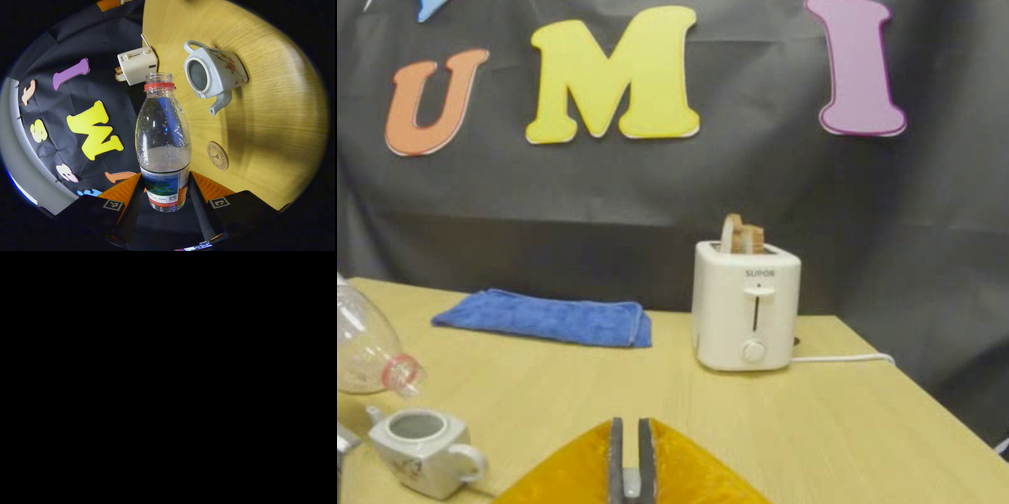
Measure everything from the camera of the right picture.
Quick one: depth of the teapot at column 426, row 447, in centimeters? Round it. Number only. 19
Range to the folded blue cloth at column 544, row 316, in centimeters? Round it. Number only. 63
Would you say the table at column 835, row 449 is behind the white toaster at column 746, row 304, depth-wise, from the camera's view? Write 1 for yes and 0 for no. 0
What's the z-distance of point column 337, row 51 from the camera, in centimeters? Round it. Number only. 79
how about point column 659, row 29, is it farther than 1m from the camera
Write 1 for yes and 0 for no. 0
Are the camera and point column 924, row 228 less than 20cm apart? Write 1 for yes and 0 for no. 0
